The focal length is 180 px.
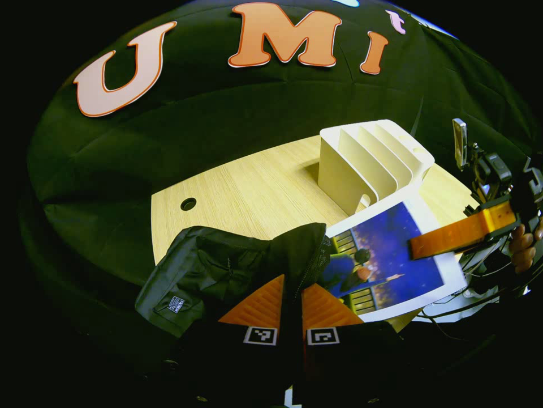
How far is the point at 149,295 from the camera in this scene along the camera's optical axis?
26.1 centimetres

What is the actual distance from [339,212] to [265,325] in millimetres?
454

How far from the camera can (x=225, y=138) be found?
0.558 meters

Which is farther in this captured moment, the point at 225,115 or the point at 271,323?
the point at 225,115

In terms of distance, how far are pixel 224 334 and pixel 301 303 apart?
0.055 meters

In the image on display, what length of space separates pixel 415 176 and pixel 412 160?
63mm

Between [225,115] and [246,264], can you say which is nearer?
[246,264]

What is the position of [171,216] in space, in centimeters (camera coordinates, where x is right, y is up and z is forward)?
(-32.5, -4.3, 51.9)

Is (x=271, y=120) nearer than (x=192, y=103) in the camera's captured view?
No

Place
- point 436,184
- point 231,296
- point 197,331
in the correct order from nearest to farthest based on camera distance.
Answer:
point 197,331 → point 231,296 → point 436,184

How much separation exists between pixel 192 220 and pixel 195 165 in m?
0.230

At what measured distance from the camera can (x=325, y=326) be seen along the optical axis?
0.230 feet

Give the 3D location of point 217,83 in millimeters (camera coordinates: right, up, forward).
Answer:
(-156, 372, 373)

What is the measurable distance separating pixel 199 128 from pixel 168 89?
183 millimetres

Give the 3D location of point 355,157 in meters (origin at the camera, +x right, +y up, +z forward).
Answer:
(0.231, 0.148, 0.450)

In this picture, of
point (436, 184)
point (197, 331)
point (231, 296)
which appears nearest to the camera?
point (197, 331)

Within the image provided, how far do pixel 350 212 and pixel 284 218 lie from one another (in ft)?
0.597

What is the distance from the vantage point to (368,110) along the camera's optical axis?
0.719 m

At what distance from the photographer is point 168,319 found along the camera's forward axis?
239 mm

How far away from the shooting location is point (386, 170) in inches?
14.59

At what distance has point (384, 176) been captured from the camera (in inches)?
15.19

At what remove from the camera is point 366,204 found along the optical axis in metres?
0.410

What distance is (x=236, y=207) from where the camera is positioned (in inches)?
20.54
